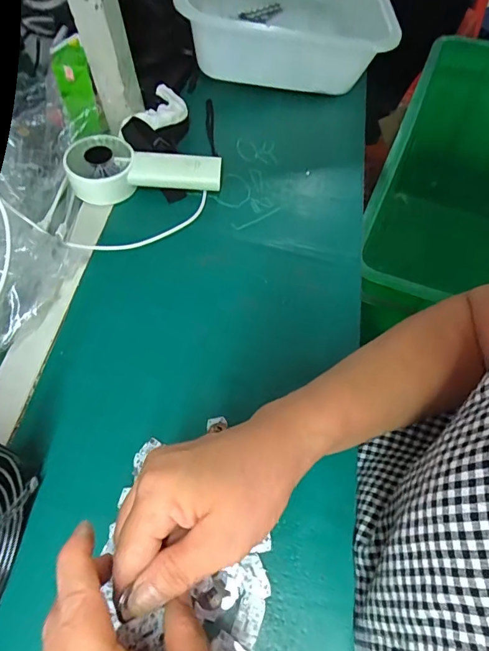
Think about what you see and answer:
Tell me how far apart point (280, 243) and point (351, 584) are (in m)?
0.327

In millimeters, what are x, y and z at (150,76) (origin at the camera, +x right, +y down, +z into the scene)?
(-124, -330, 564)

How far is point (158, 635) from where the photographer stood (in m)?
0.222

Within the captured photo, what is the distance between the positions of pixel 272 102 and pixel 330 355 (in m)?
0.389

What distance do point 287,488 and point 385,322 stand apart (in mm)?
370

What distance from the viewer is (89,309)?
0.445 m

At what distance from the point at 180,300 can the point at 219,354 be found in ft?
0.235

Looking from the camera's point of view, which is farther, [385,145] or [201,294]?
[385,145]

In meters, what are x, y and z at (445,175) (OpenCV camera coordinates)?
(0.452, -0.339, 0.963)

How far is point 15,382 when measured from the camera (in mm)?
402

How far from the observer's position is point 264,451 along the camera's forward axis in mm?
228

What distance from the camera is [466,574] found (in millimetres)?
203

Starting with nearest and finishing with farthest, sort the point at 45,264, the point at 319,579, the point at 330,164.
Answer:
the point at 319,579 < the point at 45,264 < the point at 330,164

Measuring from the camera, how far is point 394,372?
10.91 inches

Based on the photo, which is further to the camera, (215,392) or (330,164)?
(330,164)

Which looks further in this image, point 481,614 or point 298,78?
point 298,78

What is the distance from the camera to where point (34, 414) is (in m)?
0.389

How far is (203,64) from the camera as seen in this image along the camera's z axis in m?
0.575

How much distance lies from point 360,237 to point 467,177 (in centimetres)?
64.8

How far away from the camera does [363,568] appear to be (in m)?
0.305

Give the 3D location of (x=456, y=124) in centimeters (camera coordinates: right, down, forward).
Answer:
(44.2, -41.9, 88.9)

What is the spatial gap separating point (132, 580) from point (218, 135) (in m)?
0.517

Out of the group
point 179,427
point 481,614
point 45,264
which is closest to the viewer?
point 481,614
